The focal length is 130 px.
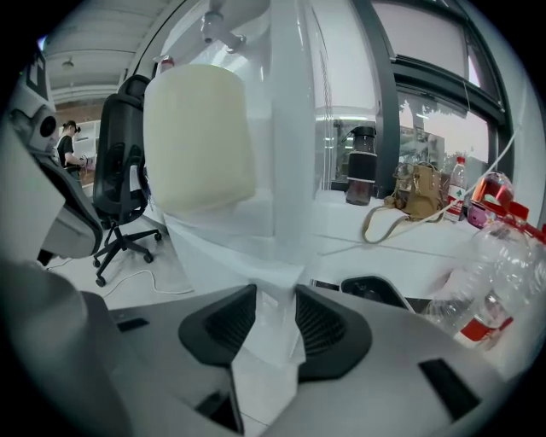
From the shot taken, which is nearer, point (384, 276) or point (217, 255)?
point (217, 255)

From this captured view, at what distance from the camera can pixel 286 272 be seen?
4.26 inches

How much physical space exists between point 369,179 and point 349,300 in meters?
0.424

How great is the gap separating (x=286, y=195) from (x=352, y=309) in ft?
0.286

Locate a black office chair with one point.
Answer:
[128, 171]

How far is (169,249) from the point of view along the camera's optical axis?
80.9cm

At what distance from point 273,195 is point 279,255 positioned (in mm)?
54

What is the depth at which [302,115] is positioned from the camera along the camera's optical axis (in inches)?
2.96

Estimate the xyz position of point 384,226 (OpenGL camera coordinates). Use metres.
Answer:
(0.314, -0.016, -0.304)

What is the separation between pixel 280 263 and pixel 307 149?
0.321 ft

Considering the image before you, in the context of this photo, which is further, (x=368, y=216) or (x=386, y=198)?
(x=386, y=198)

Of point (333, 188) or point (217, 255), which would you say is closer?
point (217, 255)

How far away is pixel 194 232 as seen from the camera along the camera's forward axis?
0.158 metres

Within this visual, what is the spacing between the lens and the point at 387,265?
1.068 feet

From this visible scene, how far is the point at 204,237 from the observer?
15.1 cm

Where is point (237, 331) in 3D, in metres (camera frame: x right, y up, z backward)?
(-0.028, -0.082, -0.076)

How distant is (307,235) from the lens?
10.6 cm

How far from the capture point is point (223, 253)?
133 mm
